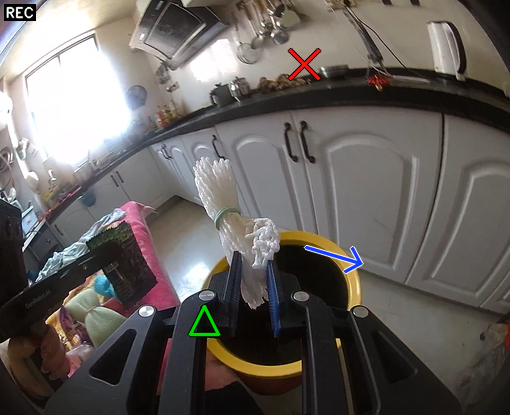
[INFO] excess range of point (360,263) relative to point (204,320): 0.59 m
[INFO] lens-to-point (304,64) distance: 0.81 m
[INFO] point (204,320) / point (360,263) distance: 0.75 m
